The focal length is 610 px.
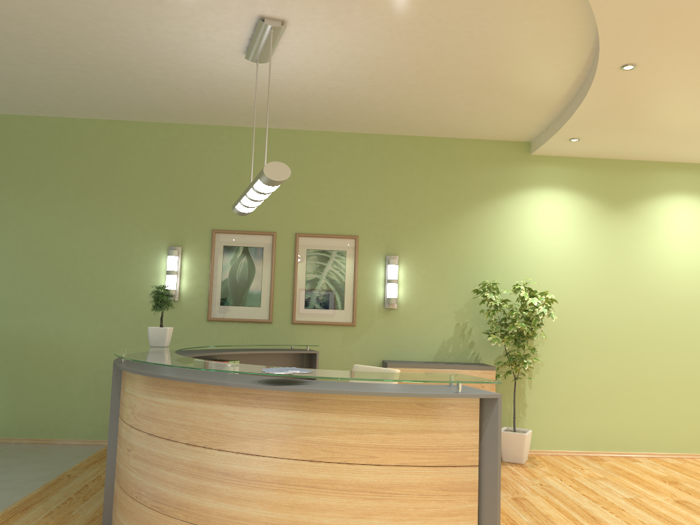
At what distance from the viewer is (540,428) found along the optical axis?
666 centimetres

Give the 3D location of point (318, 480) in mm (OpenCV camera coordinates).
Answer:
(-151, 1036, 2884)

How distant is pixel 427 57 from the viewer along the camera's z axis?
4824mm

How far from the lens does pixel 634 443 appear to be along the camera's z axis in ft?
22.0

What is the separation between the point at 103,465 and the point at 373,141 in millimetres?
4291

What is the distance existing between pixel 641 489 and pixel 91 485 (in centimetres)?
469

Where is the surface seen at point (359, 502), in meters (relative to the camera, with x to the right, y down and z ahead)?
(0.04, 1.13, 2.85)

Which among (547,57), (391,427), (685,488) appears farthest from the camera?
(685,488)

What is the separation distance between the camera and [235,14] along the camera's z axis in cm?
424

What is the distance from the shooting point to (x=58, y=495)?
4.60 m

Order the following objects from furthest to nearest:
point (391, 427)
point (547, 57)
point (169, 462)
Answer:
point (547, 57) > point (169, 462) > point (391, 427)

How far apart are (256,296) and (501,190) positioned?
2.99m

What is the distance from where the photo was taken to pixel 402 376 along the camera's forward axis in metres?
3.02

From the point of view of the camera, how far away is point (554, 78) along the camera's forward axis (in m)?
5.15

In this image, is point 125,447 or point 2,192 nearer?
point 125,447

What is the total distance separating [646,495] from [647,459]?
1606mm

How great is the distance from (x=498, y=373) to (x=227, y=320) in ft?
9.93

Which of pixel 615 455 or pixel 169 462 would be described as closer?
pixel 169 462

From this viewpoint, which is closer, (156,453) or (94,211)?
(156,453)

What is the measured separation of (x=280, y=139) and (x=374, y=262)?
5.67 feet

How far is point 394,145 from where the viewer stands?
22.5 feet

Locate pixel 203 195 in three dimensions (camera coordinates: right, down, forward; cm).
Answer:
(-161, -74, 667)

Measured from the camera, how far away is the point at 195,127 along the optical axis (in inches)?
265
